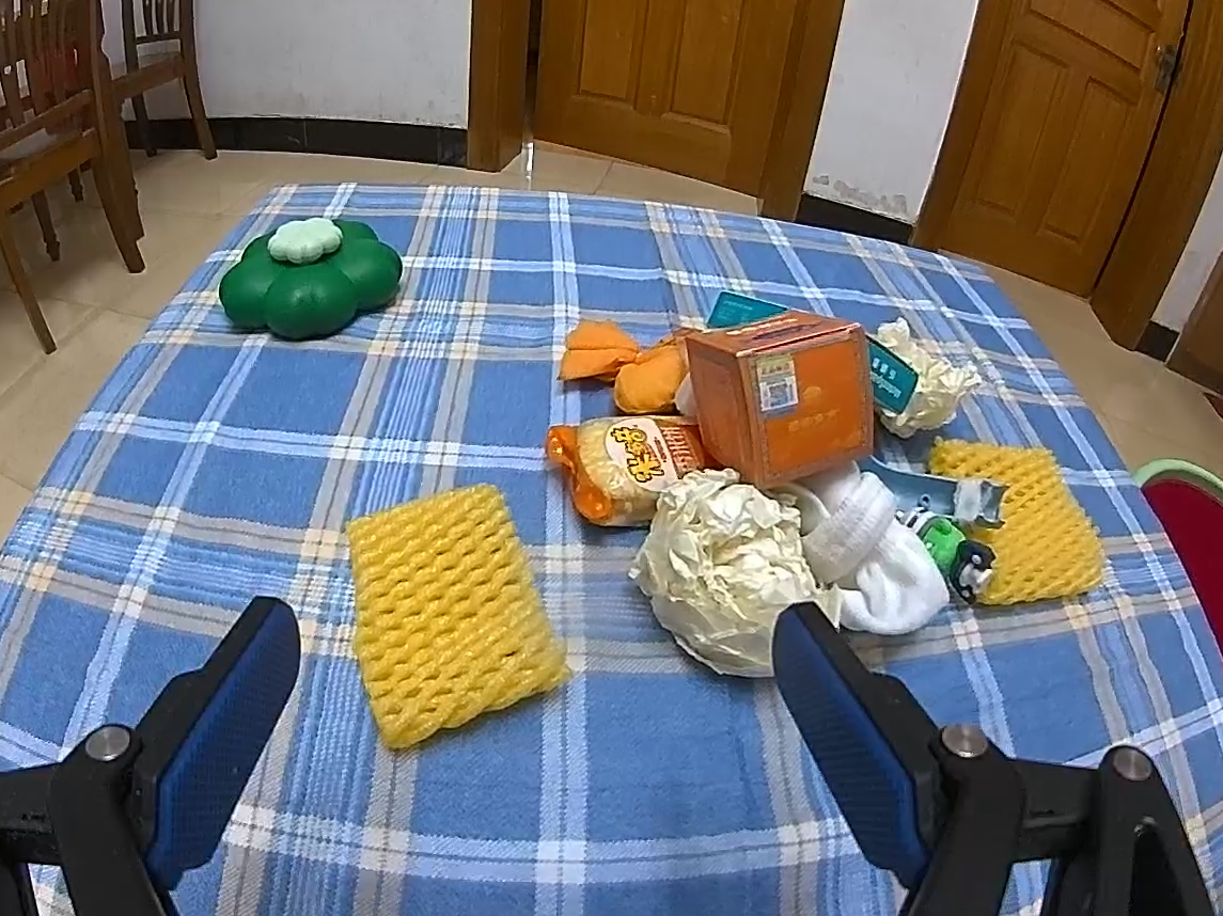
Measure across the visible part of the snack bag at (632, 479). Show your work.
Physical size ≈ 4.0 cm
Opposite edges: (621, 416), (640, 523)
Size in the image = sqrt((640 - 621)^2 + (523 - 416)^2) = 109 px
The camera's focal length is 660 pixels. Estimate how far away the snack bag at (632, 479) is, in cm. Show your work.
Distance from the camera = focal length * physical size / size in the image = 660 * 4.0 / 109 = 24.2 cm
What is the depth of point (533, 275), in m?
0.362
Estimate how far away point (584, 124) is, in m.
2.006
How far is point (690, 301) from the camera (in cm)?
35.5
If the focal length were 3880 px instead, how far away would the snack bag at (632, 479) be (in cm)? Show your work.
Distance from the camera = focal length * physical size / size in the image = 3880 * 4.0 / 109 = 142.4 cm
